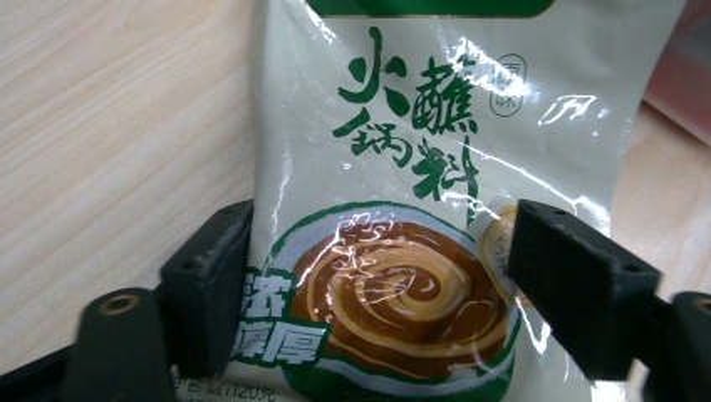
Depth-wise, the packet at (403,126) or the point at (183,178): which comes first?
The packet at (403,126) is in front.
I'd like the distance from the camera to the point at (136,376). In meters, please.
Roughly 0.046 m.
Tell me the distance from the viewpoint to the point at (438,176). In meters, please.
It's about 0.089 m away.
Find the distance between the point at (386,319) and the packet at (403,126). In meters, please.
Around 0.047 m.
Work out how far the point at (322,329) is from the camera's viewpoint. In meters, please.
Looks like 0.085 m.
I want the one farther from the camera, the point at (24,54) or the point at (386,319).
Looks like the point at (24,54).
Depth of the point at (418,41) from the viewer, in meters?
0.102 m or so.
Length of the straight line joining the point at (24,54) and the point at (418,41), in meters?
I get 0.143 m.
